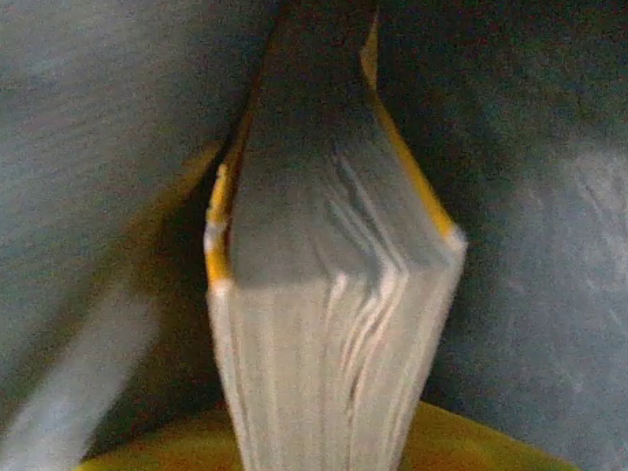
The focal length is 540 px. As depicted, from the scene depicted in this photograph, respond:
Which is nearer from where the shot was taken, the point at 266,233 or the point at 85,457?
the point at 266,233

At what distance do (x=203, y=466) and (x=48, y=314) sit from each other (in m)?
0.03

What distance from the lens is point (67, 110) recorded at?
64 mm

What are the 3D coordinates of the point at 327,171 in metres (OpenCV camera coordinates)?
(0.002, -0.007, 0.061)

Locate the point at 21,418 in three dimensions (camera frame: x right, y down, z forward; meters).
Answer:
(-0.039, 0.025, 0.072)

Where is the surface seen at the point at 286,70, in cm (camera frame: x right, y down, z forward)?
(-0.4, -2.2, 7.2)

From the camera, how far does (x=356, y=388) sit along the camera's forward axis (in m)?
0.05

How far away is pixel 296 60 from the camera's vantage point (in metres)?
0.07

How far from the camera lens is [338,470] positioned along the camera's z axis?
0.06 metres

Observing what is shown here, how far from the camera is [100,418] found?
0.08m

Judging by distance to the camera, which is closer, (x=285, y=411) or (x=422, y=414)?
(x=285, y=411)

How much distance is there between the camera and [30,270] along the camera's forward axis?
0.06 meters

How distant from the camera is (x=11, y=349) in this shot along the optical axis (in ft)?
0.22

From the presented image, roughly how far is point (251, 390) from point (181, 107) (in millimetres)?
37

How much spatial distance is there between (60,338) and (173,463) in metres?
0.02

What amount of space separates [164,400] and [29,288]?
2.7 cm

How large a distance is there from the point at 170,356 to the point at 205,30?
1.80 inches

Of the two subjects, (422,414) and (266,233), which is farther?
(422,414)

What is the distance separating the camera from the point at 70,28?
64 millimetres

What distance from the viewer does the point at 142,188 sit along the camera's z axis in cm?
6.8
